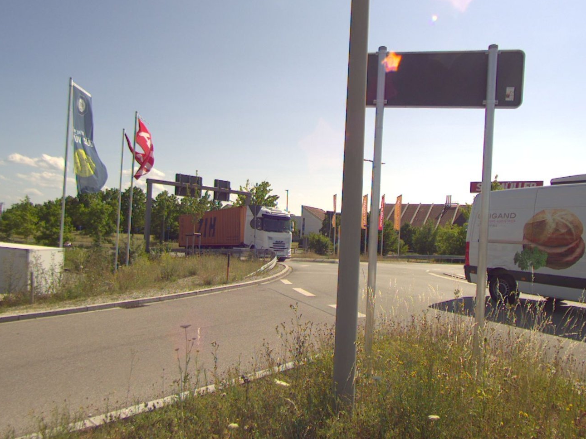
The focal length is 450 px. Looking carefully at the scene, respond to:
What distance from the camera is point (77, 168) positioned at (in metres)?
16.9

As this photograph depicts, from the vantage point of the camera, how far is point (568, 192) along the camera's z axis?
9.23 m

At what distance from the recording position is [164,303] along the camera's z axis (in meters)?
8.78

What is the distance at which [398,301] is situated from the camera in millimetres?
9746

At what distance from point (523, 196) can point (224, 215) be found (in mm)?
27846

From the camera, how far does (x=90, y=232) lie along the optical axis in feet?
93.5

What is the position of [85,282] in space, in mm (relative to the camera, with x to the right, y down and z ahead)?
(-5461, 1592, 11491)

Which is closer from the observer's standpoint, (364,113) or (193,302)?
(364,113)

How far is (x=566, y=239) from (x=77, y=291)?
10733 mm

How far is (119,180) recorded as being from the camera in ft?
80.0

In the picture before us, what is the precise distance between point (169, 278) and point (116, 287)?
220cm

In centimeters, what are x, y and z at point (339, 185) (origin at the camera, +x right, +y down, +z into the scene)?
(32, -23, 312)

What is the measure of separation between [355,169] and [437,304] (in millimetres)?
7181

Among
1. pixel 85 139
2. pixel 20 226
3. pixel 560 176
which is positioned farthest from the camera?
pixel 20 226

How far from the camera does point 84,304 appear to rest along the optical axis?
26.3 feet

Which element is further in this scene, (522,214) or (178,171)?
(178,171)

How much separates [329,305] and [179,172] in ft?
124

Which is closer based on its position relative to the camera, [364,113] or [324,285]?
[364,113]

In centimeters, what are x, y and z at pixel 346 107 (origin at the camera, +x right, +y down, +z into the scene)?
(37, -76, 318)

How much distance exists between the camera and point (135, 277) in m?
12.7

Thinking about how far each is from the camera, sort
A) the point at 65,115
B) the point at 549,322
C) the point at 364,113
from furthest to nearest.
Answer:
the point at 65,115, the point at 549,322, the point at 364,113

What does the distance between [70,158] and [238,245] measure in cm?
1434

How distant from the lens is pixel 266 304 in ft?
29.2
